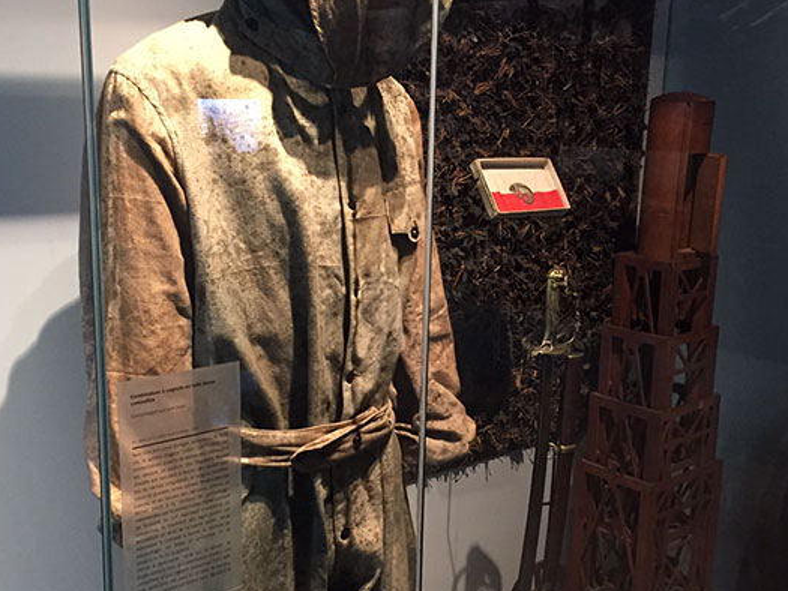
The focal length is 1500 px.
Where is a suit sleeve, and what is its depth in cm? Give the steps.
Location: (134, 260)
Edges: (116, 521), (138, 89)
Span in pixels = sqrt((138 - 116)^2 + (521 - 89)^2) = 433 px
Actual span: about 49.2 cm
Depth = focal length * actual span / span in pixels = 1500 * 49.2 / 433 = 170.4 cm
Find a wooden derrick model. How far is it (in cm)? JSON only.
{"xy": [656, 413], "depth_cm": 253.7}
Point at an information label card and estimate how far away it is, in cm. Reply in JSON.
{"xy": [180, 486], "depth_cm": 173.3}
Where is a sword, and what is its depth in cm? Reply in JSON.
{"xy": [526, 569], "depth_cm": 250.4}
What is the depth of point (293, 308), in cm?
180.7
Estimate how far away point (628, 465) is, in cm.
254.4
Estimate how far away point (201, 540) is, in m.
1.757
